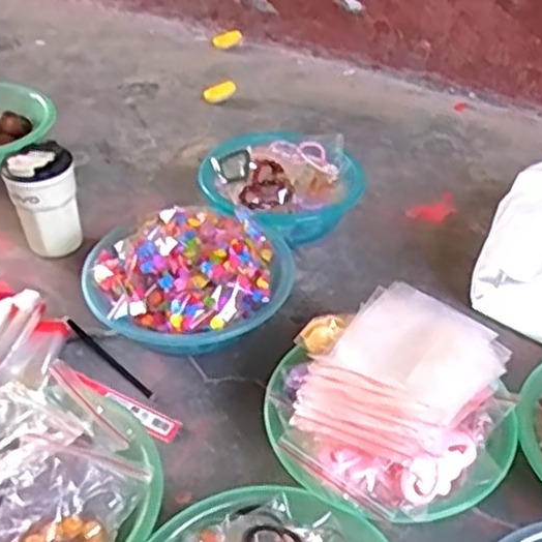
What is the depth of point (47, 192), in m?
0.920
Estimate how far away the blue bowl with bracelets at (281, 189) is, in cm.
104.5
